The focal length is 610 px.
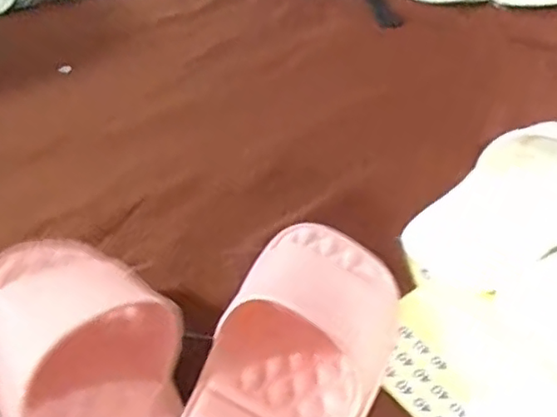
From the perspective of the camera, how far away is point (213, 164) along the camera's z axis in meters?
0.516

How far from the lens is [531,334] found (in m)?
0.391

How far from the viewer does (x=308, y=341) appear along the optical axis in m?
0.364

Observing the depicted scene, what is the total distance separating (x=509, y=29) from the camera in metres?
0.697

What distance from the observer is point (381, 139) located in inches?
21.28

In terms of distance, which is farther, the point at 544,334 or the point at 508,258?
the point at 508,258

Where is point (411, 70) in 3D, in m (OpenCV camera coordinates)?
(0.133, -0.140, 0.620)

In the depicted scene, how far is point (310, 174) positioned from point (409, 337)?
0.560ft

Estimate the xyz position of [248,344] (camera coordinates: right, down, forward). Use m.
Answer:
(-0.018, 0.079, 0.355)

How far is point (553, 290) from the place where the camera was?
16.33 inches

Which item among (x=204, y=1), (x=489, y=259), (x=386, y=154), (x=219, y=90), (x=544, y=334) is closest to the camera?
(x=544, y=334)

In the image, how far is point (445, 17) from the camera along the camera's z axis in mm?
735

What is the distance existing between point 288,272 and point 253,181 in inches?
5.33

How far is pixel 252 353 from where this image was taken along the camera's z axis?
350 millimetres

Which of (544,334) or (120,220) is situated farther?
(120,220)

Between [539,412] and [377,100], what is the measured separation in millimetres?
317

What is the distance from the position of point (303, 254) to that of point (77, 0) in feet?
1.741

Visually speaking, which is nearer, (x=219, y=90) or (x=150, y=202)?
(x=150, y=202)

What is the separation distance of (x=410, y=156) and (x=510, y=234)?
0.386 feet

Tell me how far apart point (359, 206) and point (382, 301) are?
0.348 feet

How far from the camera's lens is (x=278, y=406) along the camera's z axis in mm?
330

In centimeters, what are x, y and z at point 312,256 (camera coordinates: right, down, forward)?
(2.2, 3.1, 40.2)

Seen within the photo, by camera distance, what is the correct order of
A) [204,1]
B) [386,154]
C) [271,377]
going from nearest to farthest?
[271,377], [386,154], [204,1]
